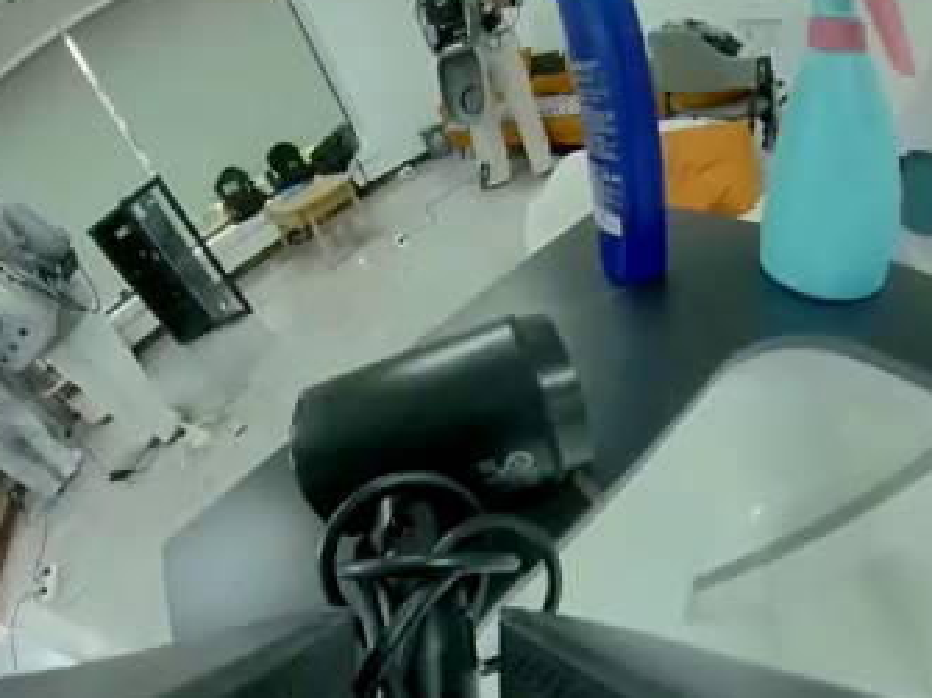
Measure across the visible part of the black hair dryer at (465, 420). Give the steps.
Real size ≈ 11.3 cm
Opposite edges: (295, 474), (579, 385)
Size in pixels = √((579 − 295)² + (474 − 385)²) = 298 px
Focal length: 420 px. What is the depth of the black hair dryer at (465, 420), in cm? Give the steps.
Depth = focal length × real size / size in pixels = 420 × 11.3 / 298 = 15.9 cm
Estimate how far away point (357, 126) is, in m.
3.628
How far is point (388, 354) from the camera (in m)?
1.796
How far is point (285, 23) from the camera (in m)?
2.900
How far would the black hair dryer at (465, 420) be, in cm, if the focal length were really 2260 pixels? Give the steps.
Depth = focal length × real size / size in pixels = 2260 × 11.3 / 298 = 85.7 cm
